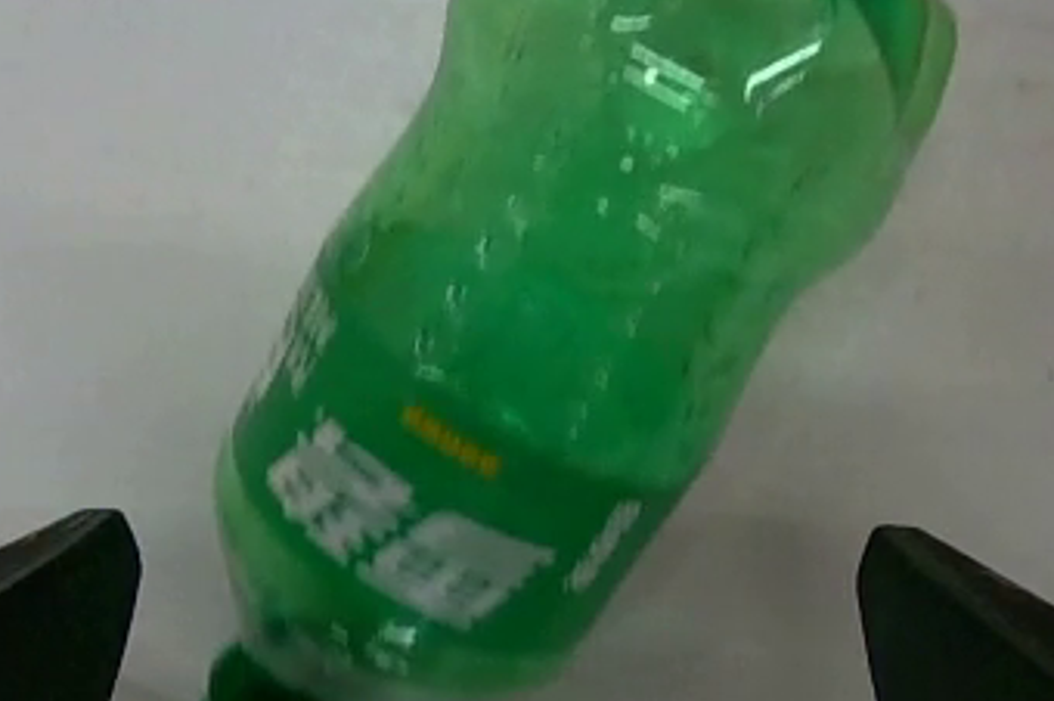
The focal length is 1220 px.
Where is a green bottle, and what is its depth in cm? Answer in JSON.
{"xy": [680, 103], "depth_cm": 14.2}
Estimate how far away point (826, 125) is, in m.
0.146
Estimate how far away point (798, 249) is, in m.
0.155
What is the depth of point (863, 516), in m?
0.205
